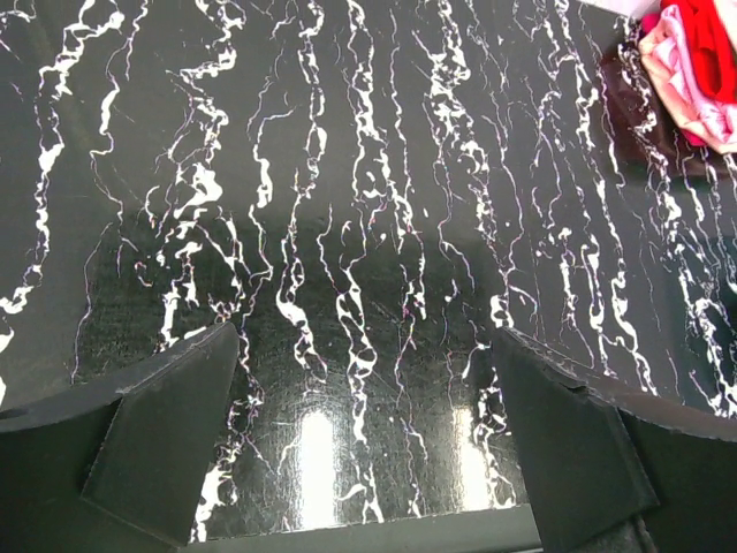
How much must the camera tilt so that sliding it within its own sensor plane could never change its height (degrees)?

26 deg

